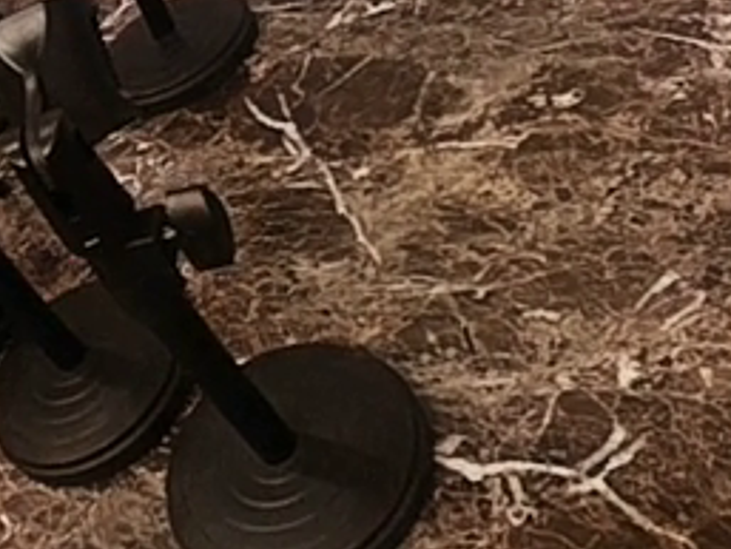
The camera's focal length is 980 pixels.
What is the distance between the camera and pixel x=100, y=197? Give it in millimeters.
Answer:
269 mm
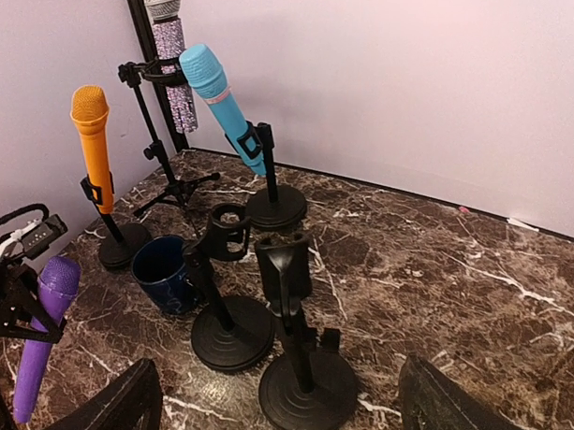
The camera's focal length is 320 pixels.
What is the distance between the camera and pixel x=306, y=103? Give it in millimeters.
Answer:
591 mm
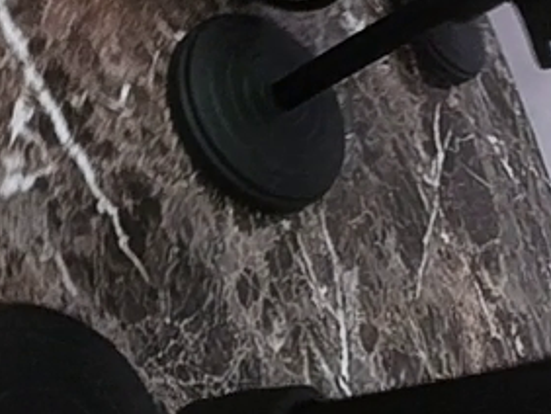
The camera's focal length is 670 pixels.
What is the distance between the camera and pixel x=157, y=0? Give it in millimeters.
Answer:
335 mm
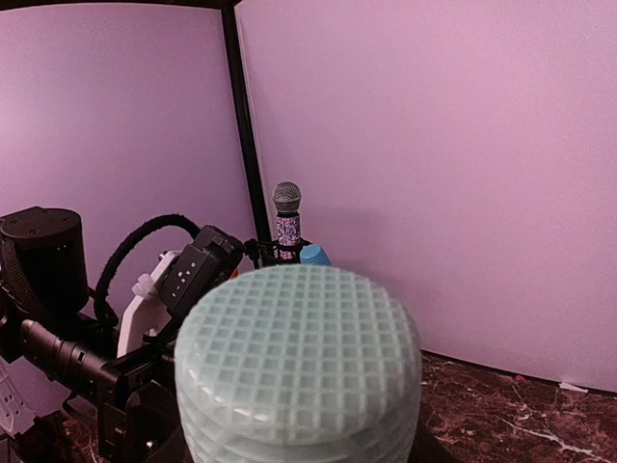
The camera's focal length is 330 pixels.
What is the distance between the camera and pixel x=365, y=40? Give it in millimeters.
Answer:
590 mm
